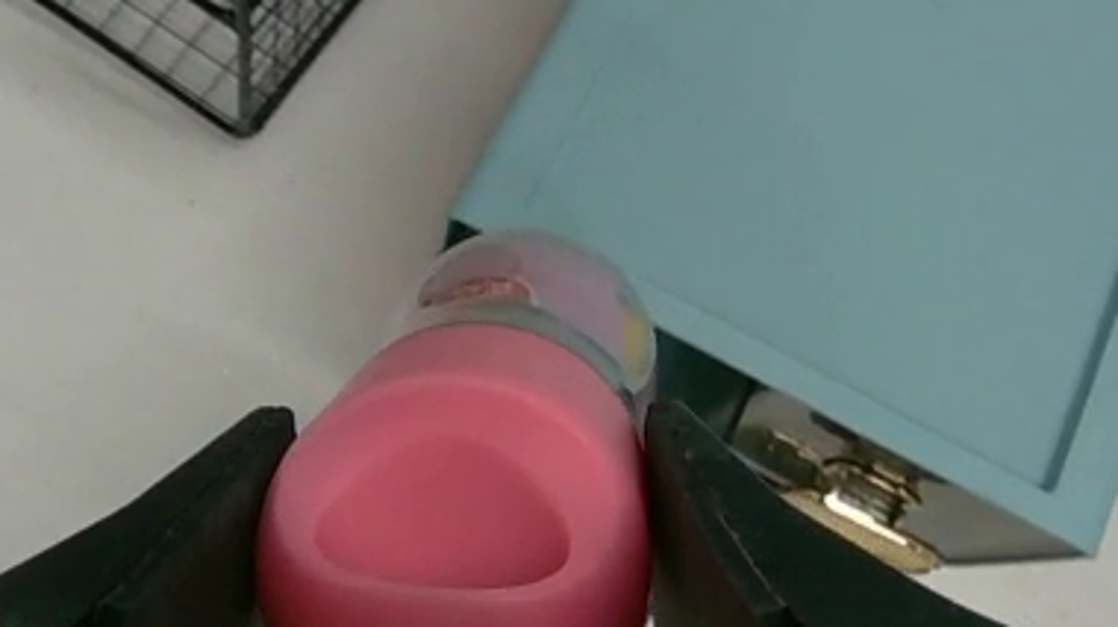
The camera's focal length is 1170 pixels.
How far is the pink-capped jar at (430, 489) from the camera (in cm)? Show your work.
Real size ≈ 3.8 cm
Endpoints: (276, 485), (643, 495)
Size in the image = sqrt((643 - 276)^2 + (495 - 485)^2) = 367 px
Distance from the camera = focal length * real size / size in the image = 1170 * 3.8 / 367 = 12.1 cm
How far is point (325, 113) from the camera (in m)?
0.419
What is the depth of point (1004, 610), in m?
0.400
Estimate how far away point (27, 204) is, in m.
0.397
